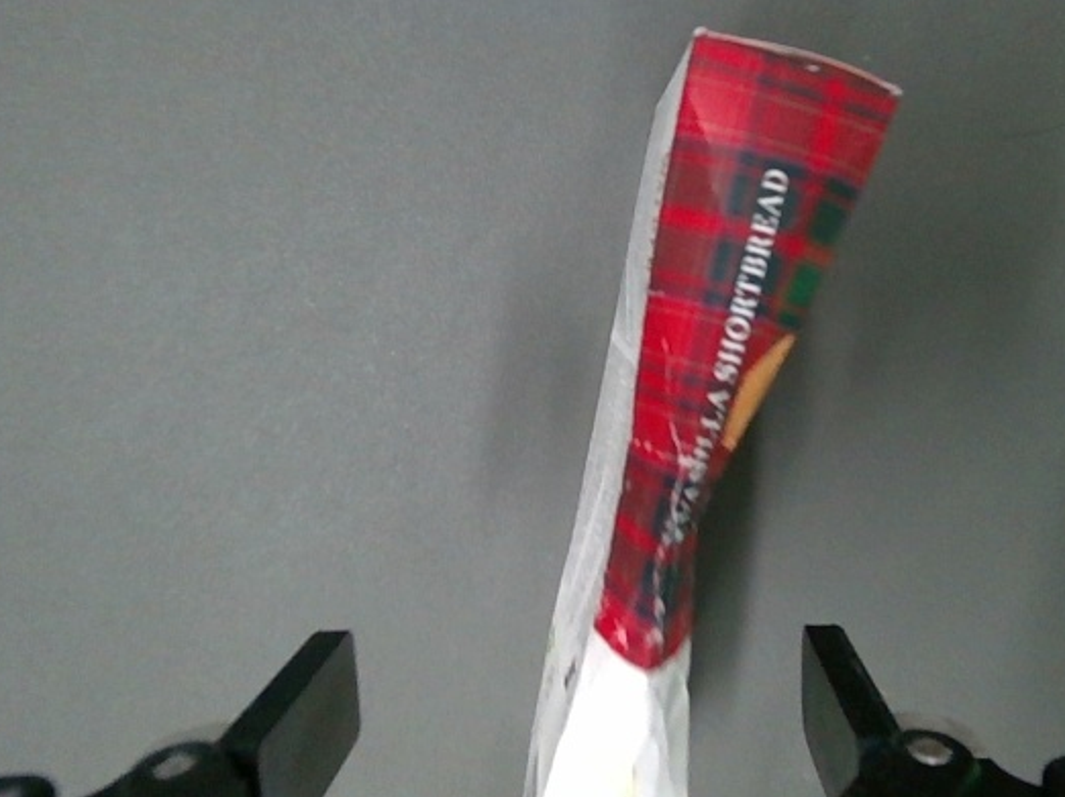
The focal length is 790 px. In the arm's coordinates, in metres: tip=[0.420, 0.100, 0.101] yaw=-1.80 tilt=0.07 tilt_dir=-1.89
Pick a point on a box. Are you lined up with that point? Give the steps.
Box: pixel (719, 363)
Where the gripper would land: (573, 636)
Offset right in the picture ≈ 0.026 m
Offset up in the picture ≈ 0.060 m
Picture right, in the arm's axes = (cos(yaw), sin(yaw)) = (cos(-1.80), sin(-1.80)) = (-0.227, -0.974)
Picture up, in the arm's axes = (-sin(yaw), cos(yaw)) = (0.974, -0.227)
Move = offset right × picture right + offset up × picture up = 0.026 × (-0.227, -0.974) + 0.060 × (0.974, -0.227) = (0.053, -0.039) m
New position = tip + move = (0.420, 0.100) + (0.053, -0.039) = (0.473, 0.061) m
Distance to move = √(0.053² + (-0.039)²) = 0.066 m
Lined up (within 0.02 m)? 0.066 ≥ 0.02, so no
